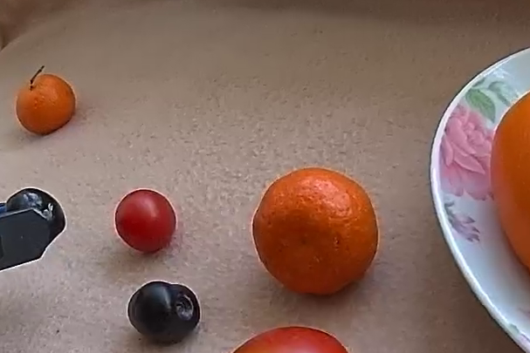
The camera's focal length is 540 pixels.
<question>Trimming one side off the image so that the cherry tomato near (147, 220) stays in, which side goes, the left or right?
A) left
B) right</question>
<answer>B</answer>
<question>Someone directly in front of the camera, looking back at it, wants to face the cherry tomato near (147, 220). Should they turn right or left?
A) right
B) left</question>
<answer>A</answer>
